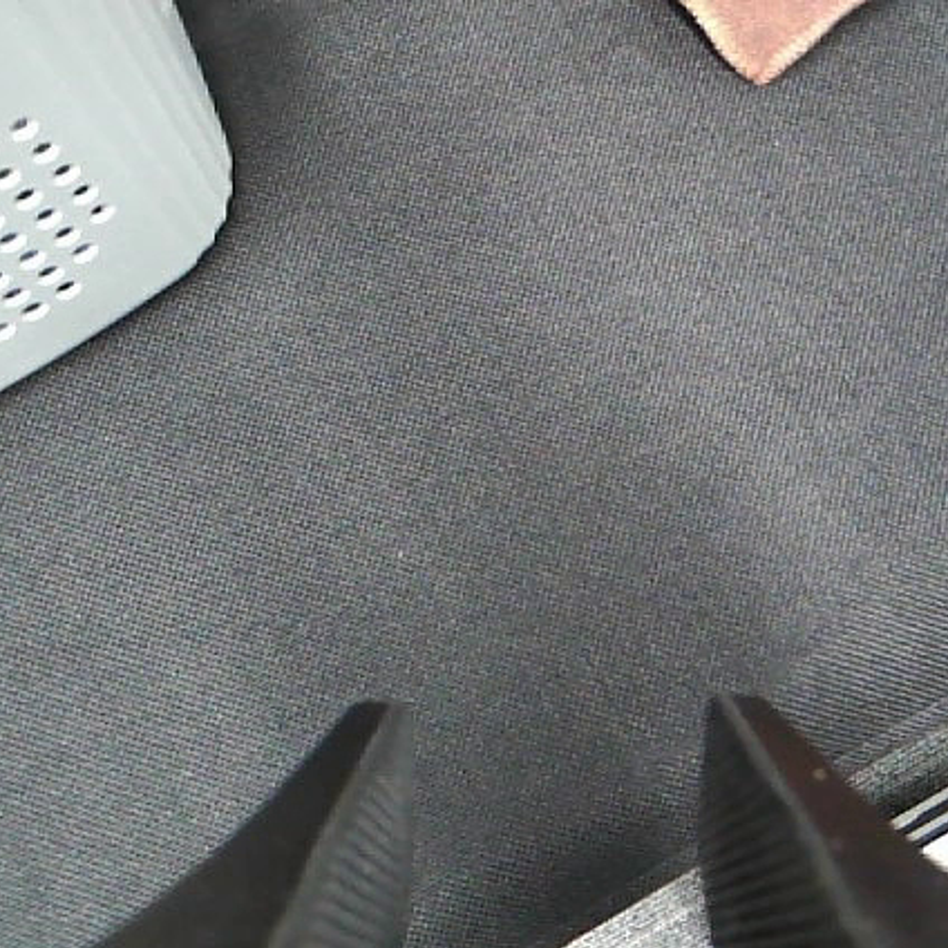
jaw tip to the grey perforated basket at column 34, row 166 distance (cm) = 19.2
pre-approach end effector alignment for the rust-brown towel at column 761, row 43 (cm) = right: 6.8 / up: 7.9
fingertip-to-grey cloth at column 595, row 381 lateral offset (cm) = right: 1.6
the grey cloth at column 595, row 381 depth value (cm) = 32.2
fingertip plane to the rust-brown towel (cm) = 26.3
